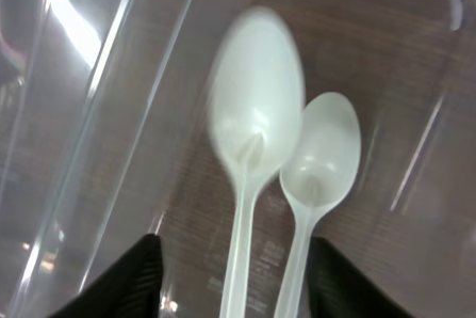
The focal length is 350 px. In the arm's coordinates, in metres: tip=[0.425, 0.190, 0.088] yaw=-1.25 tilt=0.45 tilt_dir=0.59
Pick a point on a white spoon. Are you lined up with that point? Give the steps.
White spoon: pixel (257, 90)
Spot straight below the gripper: (257, 190)
Offset right in the picture ≈ 0.000 m
Offset up in the picture ≈ 0.054 m
Picture right, in the arm's axes = (cos(yaw), sin(yaw)) = (cos(-1.25), sin(-1.25)) = (0.315, -0.949)
Picture up, in the arm's axes = (-sin(yaw), cos(yaw)) = (0.949, 0.315)
Move = offset right × picture right + offset up × picture up = 0.000 × (0.315, -0.949) + 0.054 × (0.949, 0.315) = (0.051, 0.017) m
Target = tip + move = (0.425, 0.190) + (0.051, 0.017) = (0.476, 0.207) m
Distance to move = √(0.051² + 0.017²) = 0.054 m
Lined up (within 0.02 m)? 0.054 ≥ 0.02, so no
